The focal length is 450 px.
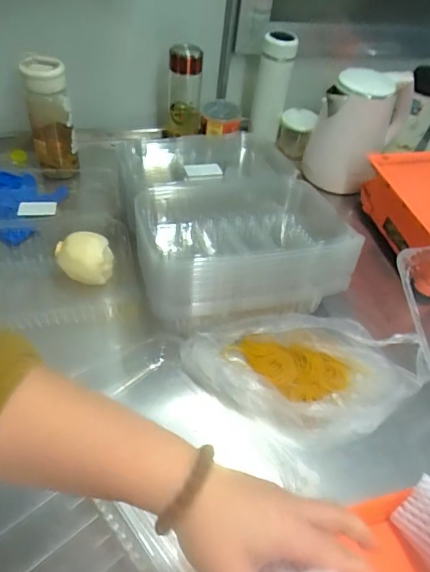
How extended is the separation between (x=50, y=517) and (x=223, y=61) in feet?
2.790

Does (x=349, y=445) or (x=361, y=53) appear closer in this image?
(x=349, y=445)

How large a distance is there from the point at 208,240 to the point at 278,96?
39.8cm

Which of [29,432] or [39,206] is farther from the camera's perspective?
[39,206]

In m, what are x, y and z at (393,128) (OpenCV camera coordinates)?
(0.357, -0.314, 0.887)

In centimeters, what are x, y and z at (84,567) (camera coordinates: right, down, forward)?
(-13.0, 28.2, 44.9)

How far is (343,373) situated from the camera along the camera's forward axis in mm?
612

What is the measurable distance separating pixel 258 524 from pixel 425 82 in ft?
2.820

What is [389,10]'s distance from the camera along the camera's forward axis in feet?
3.320

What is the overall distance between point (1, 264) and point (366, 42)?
2.771 feet

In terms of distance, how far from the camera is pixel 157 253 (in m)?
0.518

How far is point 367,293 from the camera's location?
0.739m

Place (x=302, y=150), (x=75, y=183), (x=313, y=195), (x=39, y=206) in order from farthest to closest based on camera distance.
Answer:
1. (x=302, y=150)
2. (x=75, y=183)
3. (x=39, y=206)
4. (x=313, y=195)

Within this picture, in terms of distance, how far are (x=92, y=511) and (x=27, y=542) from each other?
6.7cm

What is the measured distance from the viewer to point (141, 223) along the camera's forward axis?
1.831ft

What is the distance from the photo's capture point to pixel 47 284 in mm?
720

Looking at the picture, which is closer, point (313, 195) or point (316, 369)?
point (316, 369)

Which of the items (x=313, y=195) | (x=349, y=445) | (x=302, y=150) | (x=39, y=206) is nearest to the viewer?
(x=349, y=445)

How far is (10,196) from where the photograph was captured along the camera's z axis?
79.7cm

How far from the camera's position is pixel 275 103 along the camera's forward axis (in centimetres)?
90.6

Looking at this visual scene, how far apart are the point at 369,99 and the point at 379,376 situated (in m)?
0.471

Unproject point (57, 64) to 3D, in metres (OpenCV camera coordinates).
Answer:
(-0.255, -0.359, 0.720)

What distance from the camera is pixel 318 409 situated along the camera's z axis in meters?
0.537
